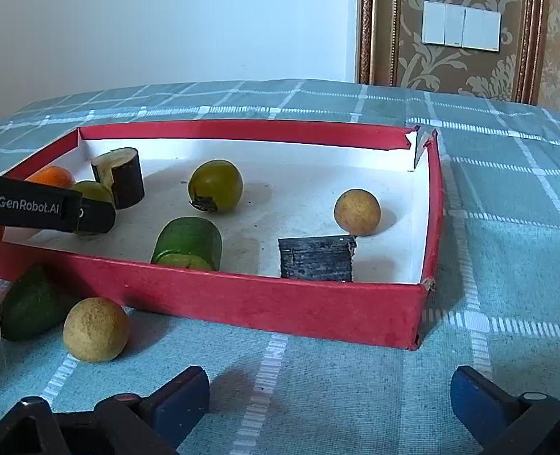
* **the surface at <127, 210> distance from the surface at <295, 400> (mm):** 189
* **depth of the surface at <295, 400> (mm):** 149
* **the surface at <156, 124> distance from the surface at <498, 135> (mm):** 343
* **the surface at <156, 124> vs the surface at <217, 303> closest:** surface at <217, 303>
* **Euclidean distance the surface at <217, 303> to the surface at <49, 200> (mm):** 86
* **range to the surface at <49, 200> (mm):** 163
* **measured depth of the surface at <498, 135> (mm):** 407
